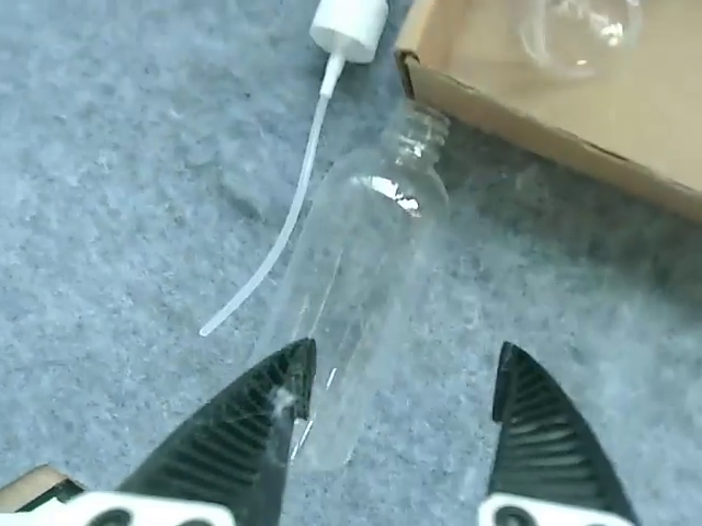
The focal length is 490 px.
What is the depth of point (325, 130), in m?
0.174
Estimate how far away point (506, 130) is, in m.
0.147
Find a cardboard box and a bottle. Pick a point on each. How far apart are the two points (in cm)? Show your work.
Cardboard box: at (622, 128), depth ≈ 15.3 cm
Bottle: at (357, 274), depth ≈ 17.2 cm
Offset across the image ≈ 9.4 cm
Depth offset = 17.2 − 15.3 = 1.9 cm
Distance = √(offset across the image² + depth offset²) = √(9.4² + 1.9²) = 9.6 cm
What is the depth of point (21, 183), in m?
0.199
